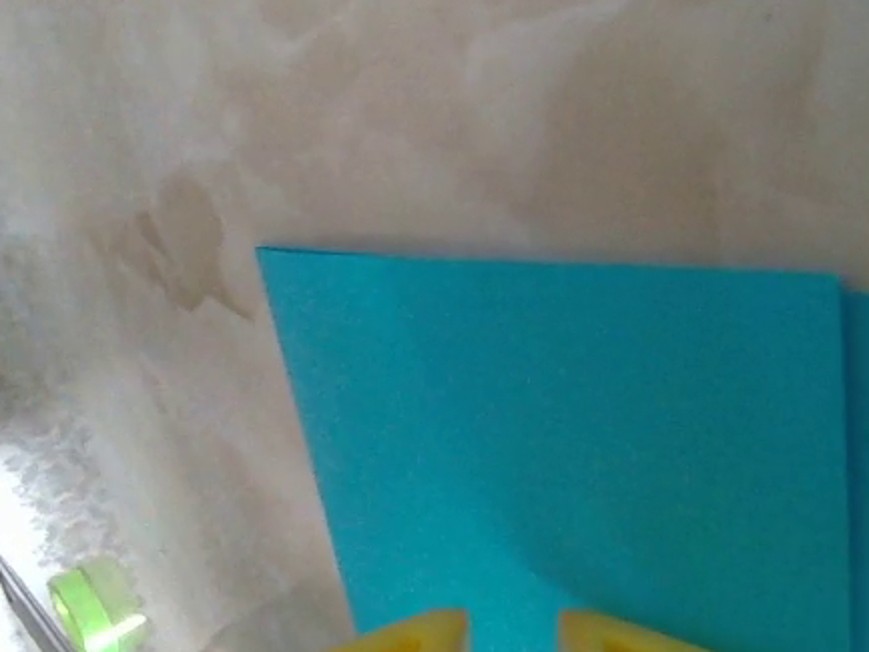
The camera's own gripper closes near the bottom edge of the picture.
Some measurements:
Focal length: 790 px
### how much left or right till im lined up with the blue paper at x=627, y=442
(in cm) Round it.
right 1 centimeter

